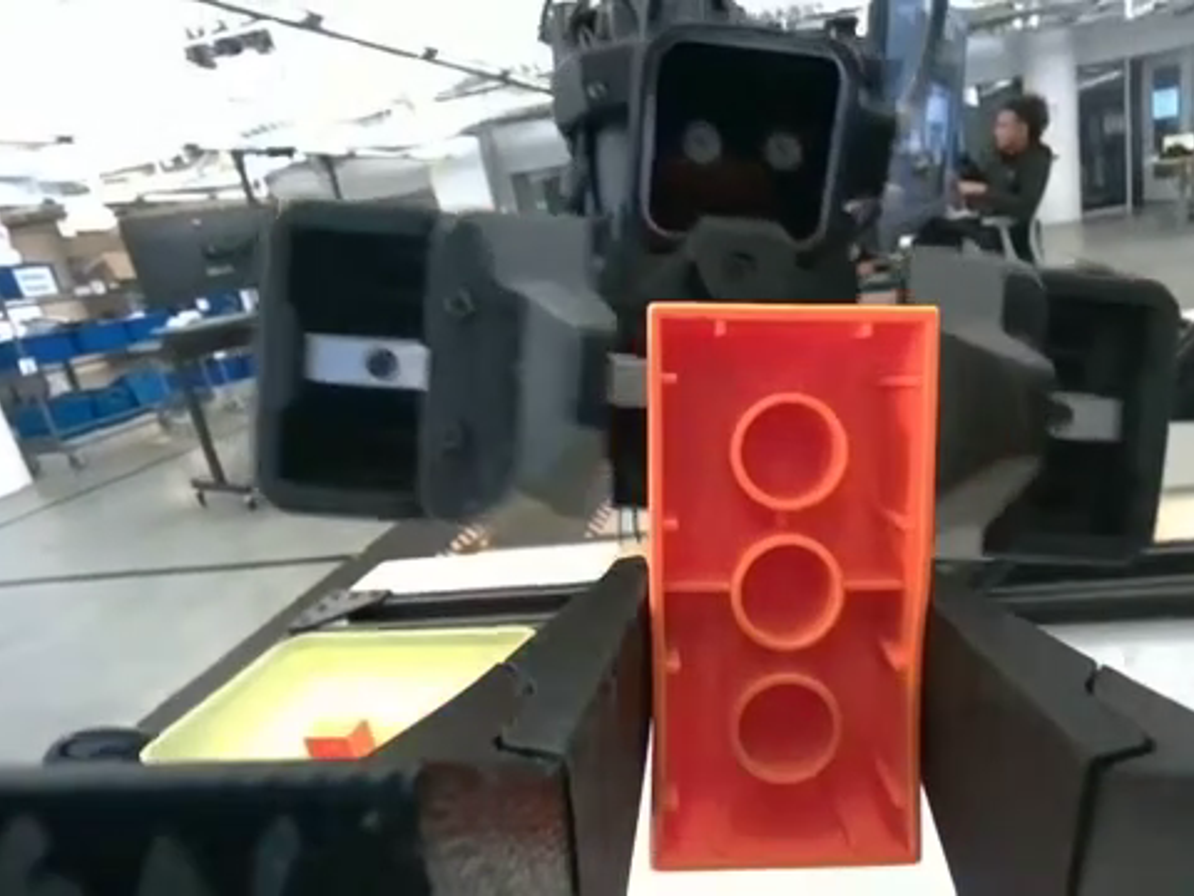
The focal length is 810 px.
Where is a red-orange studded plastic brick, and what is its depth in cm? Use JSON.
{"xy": [792, 387], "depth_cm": 9.5}
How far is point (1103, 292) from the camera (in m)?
0.170
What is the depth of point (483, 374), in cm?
15.0
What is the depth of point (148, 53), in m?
4.724
